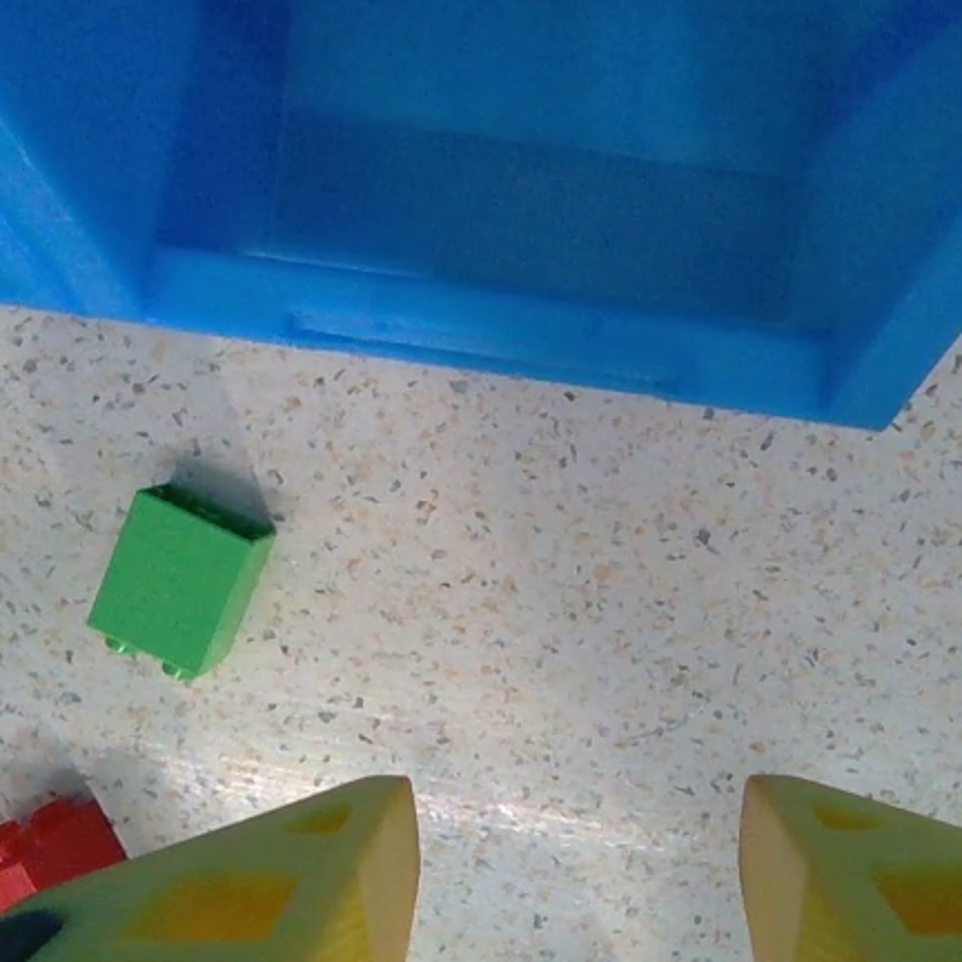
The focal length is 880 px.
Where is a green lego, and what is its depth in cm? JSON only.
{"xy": [183, 575], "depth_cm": 21.3}
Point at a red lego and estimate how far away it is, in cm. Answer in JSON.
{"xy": [63, 842], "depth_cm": 22.3}
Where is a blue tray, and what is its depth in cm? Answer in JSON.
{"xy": [742, 181], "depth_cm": 20.5}
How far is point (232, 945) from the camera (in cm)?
6.0
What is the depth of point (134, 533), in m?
0.212
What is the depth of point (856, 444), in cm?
21.6
